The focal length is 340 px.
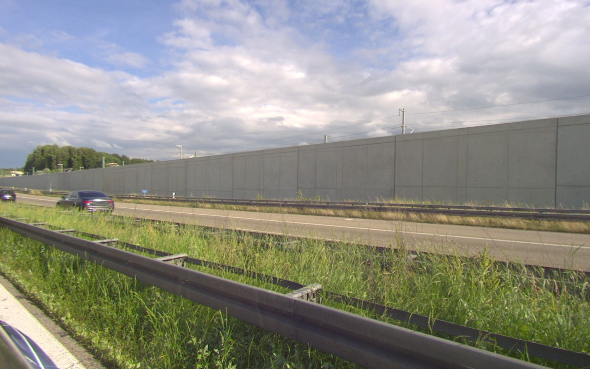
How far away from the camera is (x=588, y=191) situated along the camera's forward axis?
18.3 m

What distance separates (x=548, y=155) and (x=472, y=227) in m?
8.80

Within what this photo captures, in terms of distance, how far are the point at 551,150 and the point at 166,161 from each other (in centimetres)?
4496

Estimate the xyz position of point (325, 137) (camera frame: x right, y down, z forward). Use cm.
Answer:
(646, -973, 7235)

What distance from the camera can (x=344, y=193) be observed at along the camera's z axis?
2900cm

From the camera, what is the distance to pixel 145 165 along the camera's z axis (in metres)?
54.0

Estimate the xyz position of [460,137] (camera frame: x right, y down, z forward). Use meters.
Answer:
(11.23, -3.07, 22.78)

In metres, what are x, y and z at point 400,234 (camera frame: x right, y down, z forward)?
(3.88, 1.78, 12.37)

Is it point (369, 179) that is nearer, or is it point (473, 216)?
point (473, 216)

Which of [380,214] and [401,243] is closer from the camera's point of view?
[401,243]

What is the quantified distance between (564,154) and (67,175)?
92.1 metres

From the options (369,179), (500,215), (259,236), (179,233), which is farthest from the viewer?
(369,179)

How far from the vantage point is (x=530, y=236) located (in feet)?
39.1

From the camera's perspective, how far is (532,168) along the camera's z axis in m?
20.0

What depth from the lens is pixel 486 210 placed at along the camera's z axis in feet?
58.5

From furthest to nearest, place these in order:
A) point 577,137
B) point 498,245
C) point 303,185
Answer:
point 303,185 > point 577,137 > point 498,245

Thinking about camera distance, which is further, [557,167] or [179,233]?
[557,167]

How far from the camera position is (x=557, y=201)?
1924cm

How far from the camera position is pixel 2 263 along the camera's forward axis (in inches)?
257

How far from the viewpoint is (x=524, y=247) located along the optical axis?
9.35m

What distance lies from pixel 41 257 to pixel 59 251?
1.14 feet

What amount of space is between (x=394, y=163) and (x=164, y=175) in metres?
35.9

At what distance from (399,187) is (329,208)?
21.5ft
